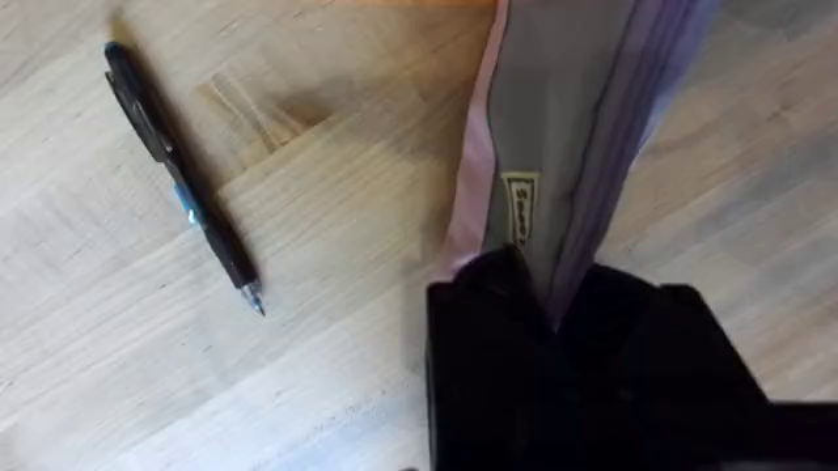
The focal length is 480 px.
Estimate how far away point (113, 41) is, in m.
0.231
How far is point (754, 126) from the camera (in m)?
0.249
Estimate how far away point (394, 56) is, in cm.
23.7
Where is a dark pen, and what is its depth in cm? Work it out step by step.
Position in the image: (138, 98)
Edges: (107, 45), (261, 314)
Size in the image = √((261 − 107)² + (314 − 45)²) = 310 px
True size ≈ 14.8 cm
Distance from the camera = focal length × true size / size in the image = 480 × 14.8 / 310 = 22.9 cm
